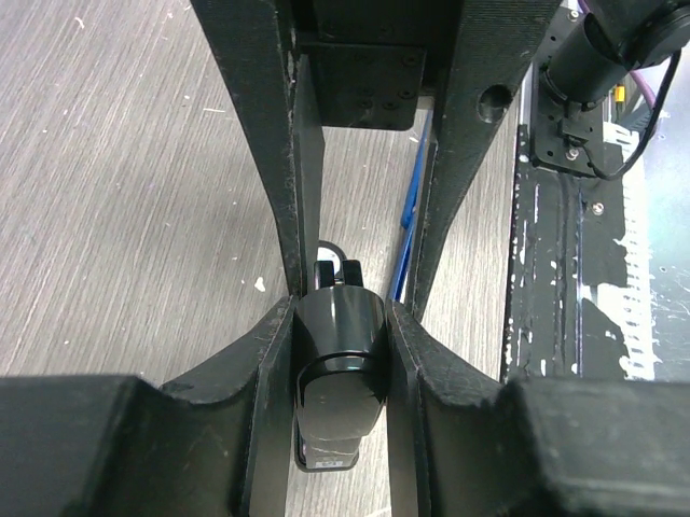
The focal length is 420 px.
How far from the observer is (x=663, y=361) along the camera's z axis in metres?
0.344

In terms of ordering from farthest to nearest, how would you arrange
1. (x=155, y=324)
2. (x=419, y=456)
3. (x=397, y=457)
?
(x=155, y=324), (x=397, y=457), (x=419, y=456)

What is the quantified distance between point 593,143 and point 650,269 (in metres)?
0.126

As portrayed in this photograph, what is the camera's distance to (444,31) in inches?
4.79

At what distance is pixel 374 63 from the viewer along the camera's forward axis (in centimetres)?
13.6

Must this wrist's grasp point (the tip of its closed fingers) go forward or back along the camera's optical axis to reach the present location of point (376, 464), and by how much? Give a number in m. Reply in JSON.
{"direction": "forward", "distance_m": 0.136}

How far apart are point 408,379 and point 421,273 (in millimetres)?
55

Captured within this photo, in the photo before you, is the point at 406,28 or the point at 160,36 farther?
the point at 160,36

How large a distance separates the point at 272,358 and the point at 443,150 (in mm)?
72

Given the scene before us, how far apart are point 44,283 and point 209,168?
0.140m

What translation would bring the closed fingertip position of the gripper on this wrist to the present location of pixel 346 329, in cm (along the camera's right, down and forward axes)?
(0.3, 0.1, -3.7)

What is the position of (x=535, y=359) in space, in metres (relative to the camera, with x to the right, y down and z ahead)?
(0.148, 0.077, 0.328)

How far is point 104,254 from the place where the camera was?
29.7 centimetres

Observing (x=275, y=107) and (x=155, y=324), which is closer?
(x=275, y=107)

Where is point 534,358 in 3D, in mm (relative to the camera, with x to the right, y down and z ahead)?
(147, 76, 328)

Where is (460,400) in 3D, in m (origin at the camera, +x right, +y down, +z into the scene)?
(0.017, 0.020, 0.062)

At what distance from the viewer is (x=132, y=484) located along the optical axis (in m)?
0.041

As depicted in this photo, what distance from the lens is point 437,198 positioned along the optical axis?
4.92 inches

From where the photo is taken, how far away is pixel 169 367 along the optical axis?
0.282 meters

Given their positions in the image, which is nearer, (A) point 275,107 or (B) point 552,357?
(A) point 275,107

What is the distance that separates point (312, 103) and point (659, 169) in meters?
0.421

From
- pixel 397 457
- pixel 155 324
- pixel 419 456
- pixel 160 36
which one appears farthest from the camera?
pixel 160 36

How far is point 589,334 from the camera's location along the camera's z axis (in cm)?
34.0

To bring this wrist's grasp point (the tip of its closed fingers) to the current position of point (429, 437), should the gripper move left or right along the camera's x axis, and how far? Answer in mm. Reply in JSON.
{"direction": "right", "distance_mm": 17}

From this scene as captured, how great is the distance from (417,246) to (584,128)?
0.348m

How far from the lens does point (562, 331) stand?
33.8 centimetres

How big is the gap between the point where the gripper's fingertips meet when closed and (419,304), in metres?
0.028
